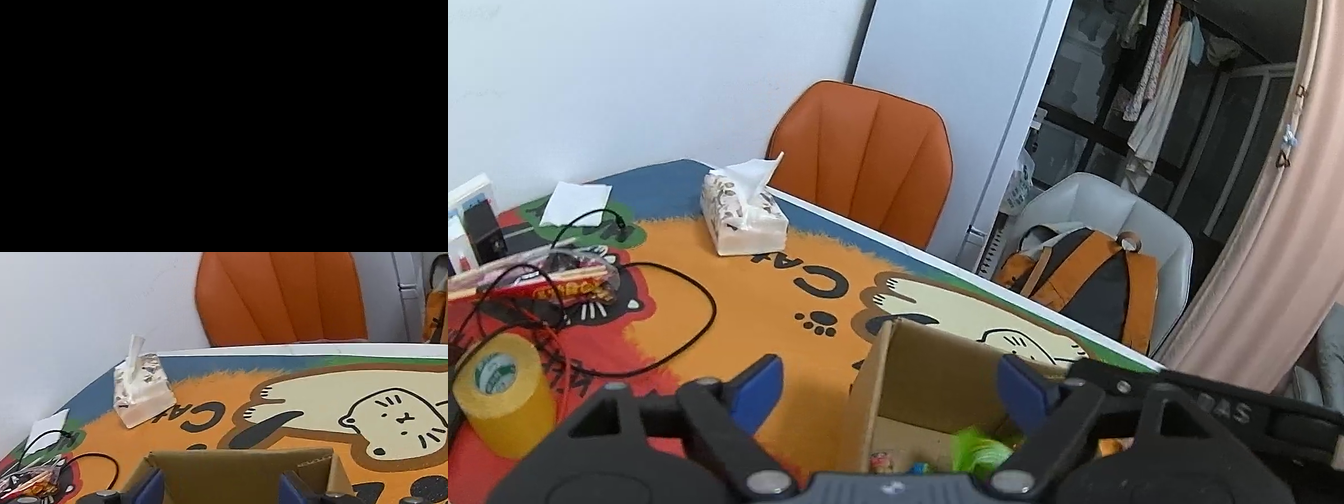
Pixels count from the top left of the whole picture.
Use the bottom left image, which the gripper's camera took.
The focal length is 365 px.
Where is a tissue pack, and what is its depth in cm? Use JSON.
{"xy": [143, 390], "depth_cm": 53.9}
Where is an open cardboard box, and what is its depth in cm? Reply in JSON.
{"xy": [238, 483], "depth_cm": 26.5}
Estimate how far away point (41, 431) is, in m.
0.682
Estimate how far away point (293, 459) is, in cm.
23.2
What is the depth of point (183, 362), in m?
0.693
